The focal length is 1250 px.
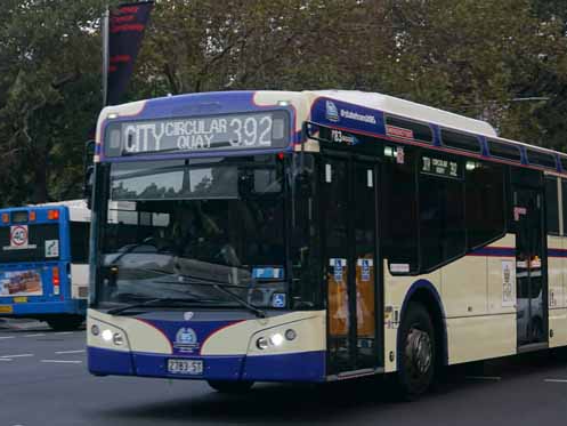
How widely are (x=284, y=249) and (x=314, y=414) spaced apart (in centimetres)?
200

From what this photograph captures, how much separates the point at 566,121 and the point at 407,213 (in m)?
39.2

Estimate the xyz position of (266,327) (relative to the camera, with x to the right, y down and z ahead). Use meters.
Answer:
(-0.15, 1.00, 11.00)

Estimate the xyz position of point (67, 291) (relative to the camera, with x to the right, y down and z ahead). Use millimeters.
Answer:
(-4858, 1774, 28297)

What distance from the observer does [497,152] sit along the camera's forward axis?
602 inches

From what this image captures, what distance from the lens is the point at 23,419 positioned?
1171 centimetres

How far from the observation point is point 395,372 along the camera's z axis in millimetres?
12560

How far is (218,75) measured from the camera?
37441 mm

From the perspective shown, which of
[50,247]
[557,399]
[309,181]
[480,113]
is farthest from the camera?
[480,113]

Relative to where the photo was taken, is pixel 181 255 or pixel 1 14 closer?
pixel 181 255

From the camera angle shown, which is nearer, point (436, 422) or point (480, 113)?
point (436, 422)

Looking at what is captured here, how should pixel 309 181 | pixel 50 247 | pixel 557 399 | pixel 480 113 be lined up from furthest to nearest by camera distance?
pixel 480 113, pixel 50 247, pixel 557 399, pixel 309 181

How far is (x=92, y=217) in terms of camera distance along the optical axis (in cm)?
1200

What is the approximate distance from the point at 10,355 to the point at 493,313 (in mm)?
8771

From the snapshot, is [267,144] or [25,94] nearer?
[267,144]

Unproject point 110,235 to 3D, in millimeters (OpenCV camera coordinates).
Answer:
(-1641, 216, 11877)

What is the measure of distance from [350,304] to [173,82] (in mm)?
28168

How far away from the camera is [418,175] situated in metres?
13.1

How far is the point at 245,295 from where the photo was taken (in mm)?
11115

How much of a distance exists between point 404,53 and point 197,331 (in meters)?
30.8

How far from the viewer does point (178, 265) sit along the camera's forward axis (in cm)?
1137

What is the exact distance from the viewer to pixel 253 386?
14.8 m

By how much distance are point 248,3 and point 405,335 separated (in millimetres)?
24824
